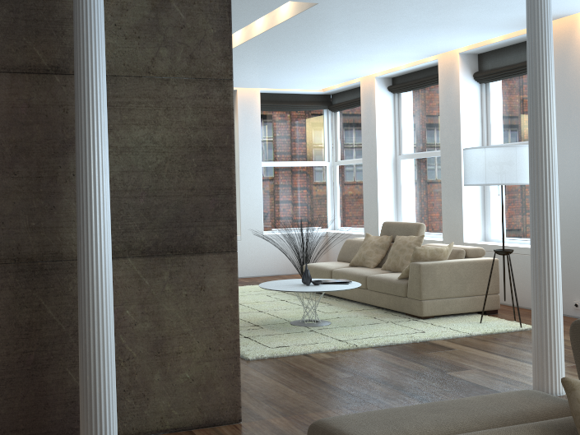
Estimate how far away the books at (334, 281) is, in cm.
744.5
